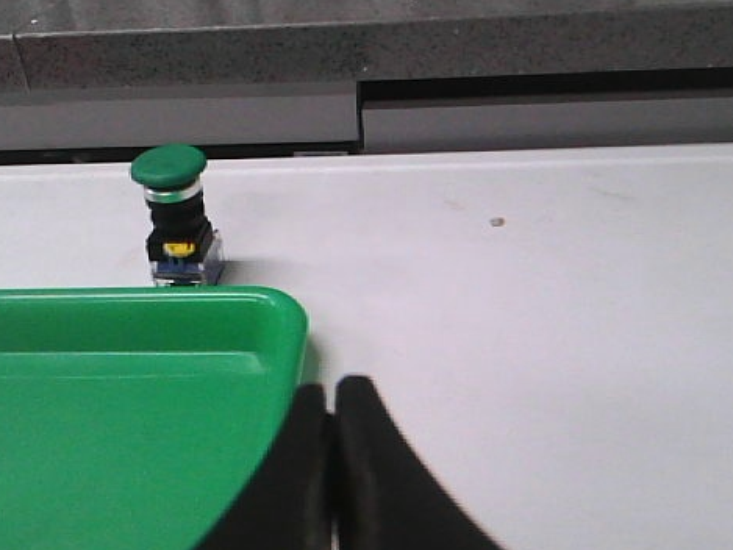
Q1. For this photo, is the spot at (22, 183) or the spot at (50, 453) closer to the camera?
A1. The spot at (50, 453).

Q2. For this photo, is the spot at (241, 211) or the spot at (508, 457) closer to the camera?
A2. The spot at (508, 457).

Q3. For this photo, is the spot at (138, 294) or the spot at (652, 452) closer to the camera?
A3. The spot at (652, 452).

